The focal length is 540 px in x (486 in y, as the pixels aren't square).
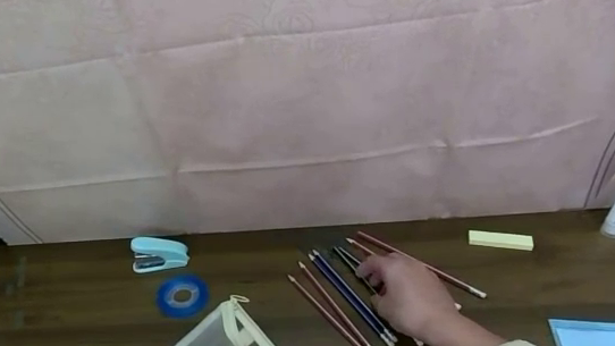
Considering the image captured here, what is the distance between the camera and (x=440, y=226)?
31.33 inches

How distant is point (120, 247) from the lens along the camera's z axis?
780 mm

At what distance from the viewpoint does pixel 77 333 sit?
64.3cm

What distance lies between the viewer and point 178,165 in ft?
2.172

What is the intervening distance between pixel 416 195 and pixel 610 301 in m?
0.260

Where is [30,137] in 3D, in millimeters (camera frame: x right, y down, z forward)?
(-325, -47, 596)

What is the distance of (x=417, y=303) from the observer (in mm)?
582

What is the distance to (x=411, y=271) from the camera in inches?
24.15

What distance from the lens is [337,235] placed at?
0.790m

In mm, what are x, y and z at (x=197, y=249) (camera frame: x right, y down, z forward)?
(-160, 124, 766)

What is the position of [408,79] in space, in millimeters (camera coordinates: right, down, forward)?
(104, -108, 596)

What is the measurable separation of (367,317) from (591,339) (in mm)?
242

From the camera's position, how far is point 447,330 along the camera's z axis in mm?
555

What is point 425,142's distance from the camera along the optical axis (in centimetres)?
68.0
